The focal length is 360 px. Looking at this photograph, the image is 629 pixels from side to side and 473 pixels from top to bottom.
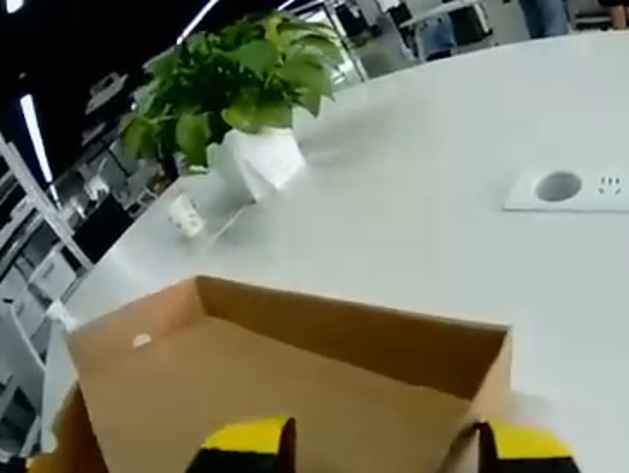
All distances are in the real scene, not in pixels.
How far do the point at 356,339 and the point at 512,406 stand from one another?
9.5 centimetres

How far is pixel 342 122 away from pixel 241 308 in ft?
1.826

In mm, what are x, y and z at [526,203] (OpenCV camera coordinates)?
(169, -28, 254)

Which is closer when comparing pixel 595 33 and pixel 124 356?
pixel 124 356

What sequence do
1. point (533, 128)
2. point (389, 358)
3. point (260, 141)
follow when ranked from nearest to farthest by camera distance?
point (389, 358) → point (533, 128) → point (260, 141)

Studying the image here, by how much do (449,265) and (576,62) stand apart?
1.542 feet

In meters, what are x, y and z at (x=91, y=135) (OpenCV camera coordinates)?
(-3.784, -1.678, 5.052)

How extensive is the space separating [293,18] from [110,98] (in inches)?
242.15

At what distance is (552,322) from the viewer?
169mm

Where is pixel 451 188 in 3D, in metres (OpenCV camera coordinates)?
(0.131, -0.048, 0.331)

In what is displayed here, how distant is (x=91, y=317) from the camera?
74.4cm

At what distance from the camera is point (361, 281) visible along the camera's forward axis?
0.978ft

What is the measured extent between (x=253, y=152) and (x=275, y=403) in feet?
1.432

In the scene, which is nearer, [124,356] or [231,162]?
[124,356]

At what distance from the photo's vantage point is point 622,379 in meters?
0.118

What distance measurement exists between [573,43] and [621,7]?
190.6cm

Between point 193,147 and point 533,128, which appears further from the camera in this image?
point 193,147

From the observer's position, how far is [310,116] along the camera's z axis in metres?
1.000

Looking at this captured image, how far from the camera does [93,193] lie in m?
5.102

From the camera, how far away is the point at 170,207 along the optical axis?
0.648 m

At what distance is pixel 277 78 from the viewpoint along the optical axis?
478 millimetres

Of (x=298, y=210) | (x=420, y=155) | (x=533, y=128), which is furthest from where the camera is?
(x=298, y=210)

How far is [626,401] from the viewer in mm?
109
